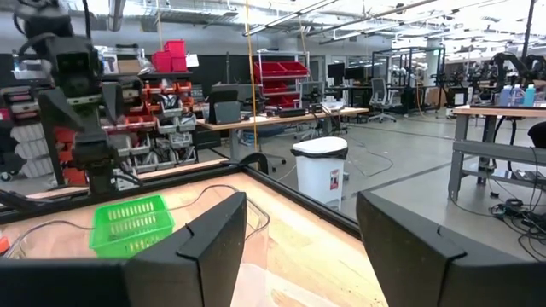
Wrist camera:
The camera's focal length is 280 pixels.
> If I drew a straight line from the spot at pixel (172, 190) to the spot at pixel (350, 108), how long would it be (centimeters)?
273.1 cm.
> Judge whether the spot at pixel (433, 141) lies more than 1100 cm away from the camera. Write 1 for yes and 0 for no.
0
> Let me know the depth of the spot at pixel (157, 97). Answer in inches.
84.7 in.
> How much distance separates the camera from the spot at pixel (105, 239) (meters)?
0.452 m.
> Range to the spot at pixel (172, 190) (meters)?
0.709 m.
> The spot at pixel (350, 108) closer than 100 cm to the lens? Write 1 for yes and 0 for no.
0
